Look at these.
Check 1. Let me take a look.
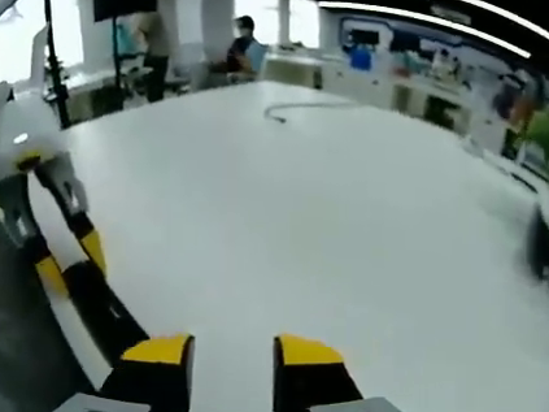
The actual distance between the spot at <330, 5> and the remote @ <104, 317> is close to 227.6 inches.
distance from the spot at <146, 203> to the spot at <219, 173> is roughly 5.2 inches
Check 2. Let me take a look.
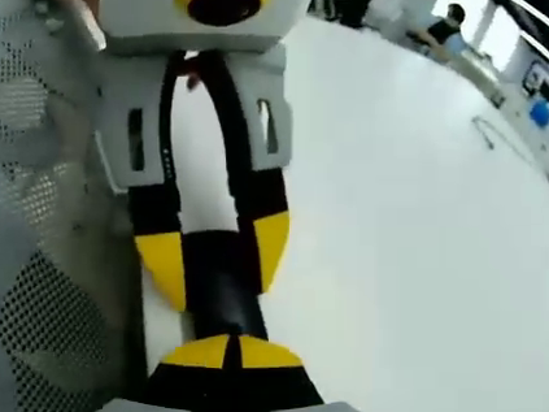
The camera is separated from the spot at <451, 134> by 15.5 inches.
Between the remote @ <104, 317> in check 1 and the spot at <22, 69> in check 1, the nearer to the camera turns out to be the remote @ <104, 317> in check 1.
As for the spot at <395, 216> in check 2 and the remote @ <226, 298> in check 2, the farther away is the spot at <395, 216> in check 2.
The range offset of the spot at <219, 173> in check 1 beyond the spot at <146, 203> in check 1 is 3.3 inches.
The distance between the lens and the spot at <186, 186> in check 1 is 15.5 inches.
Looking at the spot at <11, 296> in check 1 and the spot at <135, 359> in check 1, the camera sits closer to the spot at <135, 359> in check 1.
